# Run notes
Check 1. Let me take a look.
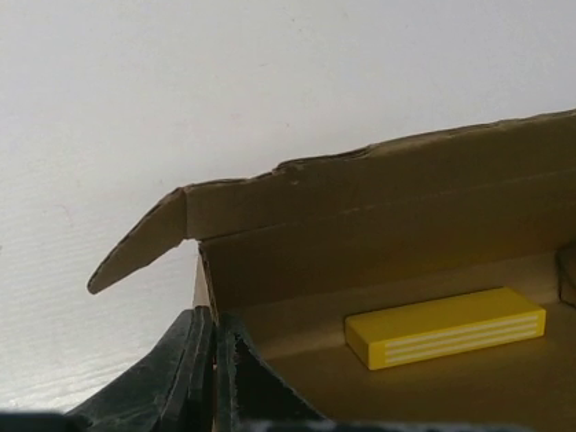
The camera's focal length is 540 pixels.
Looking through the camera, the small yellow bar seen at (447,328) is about 23.8 centimeters away.
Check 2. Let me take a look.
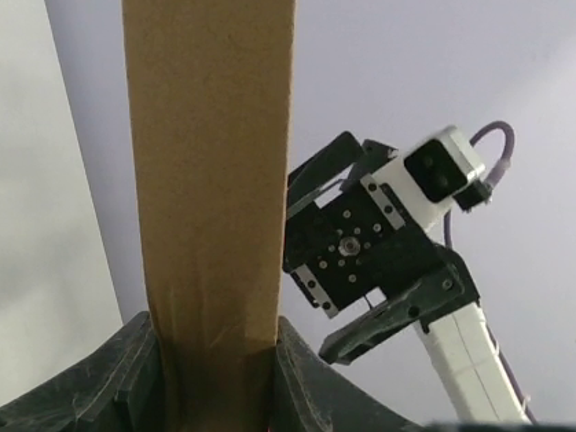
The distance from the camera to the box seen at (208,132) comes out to 10.4 centimeters.
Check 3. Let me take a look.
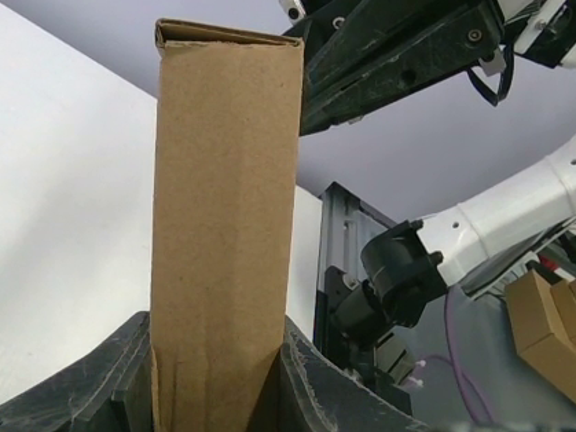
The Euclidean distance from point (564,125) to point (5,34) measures 76.9 centimeters.
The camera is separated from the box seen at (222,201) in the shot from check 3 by 11.1 centimeters.
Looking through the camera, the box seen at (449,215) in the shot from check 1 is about 18.5 centimeters away.
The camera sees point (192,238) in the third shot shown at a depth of 11.2 centimeters.
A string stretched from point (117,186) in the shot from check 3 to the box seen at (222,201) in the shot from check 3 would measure 51.7 centimeters.
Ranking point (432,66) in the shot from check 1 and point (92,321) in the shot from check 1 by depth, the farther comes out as point (432,66) in the shot from check 1.
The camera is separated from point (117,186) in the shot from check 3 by 59.6 centimeters.
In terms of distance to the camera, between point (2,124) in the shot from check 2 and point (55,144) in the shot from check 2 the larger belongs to point (55,144) in the shot from check 2.
